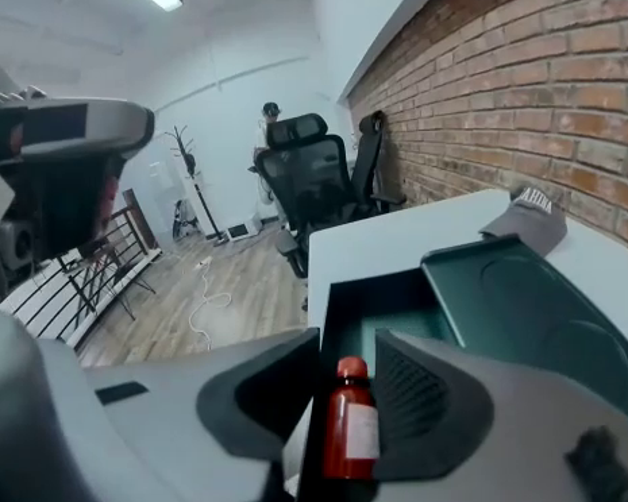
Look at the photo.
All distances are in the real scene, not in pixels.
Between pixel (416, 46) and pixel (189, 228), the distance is 4.34 metres.
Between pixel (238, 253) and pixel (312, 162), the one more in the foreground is pixel (312, 162).
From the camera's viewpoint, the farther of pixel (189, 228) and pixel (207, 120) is pixel (189, 228).
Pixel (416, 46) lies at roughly 0.57 metres from the camera.
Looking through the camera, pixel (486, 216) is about 0.38 metres away.
